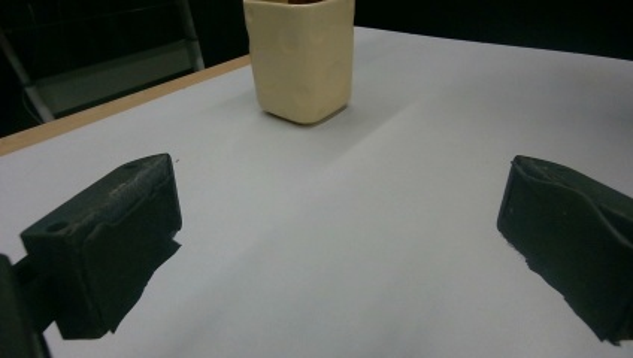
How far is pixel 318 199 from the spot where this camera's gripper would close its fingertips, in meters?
0.130

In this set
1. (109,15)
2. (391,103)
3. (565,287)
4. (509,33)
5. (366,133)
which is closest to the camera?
(565,287)

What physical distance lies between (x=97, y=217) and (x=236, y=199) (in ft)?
0.608

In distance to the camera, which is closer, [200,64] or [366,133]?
[366,133]

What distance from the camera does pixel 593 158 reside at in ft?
0.874

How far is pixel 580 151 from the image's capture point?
0.275 metres

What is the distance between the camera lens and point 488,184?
9.59 inches

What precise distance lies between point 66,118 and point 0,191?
0.608 ft

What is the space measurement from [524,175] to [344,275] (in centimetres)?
12.7

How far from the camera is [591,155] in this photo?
0.883 feet

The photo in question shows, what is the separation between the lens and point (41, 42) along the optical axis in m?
1.349

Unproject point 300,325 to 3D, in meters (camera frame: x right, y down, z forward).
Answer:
(-0.008, 0.072, 0.159)

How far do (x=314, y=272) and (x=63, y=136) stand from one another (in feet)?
1.017

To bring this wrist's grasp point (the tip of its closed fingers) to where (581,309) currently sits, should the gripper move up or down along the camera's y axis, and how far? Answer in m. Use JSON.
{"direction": "down", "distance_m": 0.030}

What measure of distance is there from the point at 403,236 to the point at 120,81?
1752 mm

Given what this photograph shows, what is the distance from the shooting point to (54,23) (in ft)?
4.482

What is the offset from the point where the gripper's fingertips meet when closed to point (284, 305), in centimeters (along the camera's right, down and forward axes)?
(-2.2, 7.0, 6.1)

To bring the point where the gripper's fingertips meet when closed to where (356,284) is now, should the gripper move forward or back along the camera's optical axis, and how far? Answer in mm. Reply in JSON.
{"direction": "forward", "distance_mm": 70}

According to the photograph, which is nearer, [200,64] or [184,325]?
[184,325]

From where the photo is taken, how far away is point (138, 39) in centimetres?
158.0

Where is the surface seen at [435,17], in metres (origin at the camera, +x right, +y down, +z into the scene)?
(0.239, -0.327, 0.650)

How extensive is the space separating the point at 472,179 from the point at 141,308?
0.237 m

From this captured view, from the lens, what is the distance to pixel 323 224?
216 mm

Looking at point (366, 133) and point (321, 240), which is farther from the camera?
point (366, 133)

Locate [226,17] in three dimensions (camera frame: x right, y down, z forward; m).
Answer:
(-0.498, -0.892, 1.771)

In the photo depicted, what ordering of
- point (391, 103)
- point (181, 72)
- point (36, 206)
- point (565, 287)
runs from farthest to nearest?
1. point (181, 72)
2. point (391, 103)
3. point (36, 206)
4. point (565, 287)

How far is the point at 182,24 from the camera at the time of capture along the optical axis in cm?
167.7
